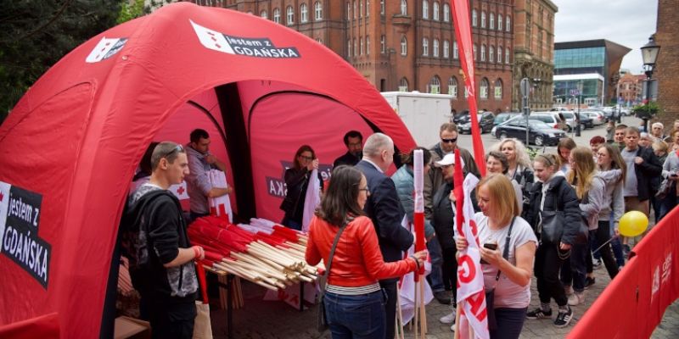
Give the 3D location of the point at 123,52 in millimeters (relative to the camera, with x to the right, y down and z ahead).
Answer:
(-1745, -943, 4078)

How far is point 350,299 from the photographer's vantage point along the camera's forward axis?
294 centimetres

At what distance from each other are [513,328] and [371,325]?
95cm

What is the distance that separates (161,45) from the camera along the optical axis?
421 cm

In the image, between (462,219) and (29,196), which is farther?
(29,196)

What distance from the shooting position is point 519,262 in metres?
3.05

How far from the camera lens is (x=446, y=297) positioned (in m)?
5.75

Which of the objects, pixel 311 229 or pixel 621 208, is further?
pixel 621 208

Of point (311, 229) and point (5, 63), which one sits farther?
point (5, 63)

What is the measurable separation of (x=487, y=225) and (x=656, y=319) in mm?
2417

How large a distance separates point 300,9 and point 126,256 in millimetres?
52308

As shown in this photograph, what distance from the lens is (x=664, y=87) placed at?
68.4 feet

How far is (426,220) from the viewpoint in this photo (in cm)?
518

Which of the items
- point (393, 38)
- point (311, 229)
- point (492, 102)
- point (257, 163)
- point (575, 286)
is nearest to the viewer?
point (311, 229)

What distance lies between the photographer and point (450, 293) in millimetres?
5895

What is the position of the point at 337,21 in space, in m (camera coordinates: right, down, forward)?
(-0.22, -15.20, 51.81)

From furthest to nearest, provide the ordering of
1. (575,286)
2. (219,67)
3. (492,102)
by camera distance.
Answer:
(492,102), (575,286), (219,67)

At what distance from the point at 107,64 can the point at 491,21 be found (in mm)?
63907

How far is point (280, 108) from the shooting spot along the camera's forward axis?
6.95 m

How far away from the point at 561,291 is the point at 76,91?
4764 millimetres

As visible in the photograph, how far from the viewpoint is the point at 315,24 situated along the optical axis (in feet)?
171

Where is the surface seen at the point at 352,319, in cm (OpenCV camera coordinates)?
(8, 88, 295)

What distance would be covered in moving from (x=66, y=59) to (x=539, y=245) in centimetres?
507
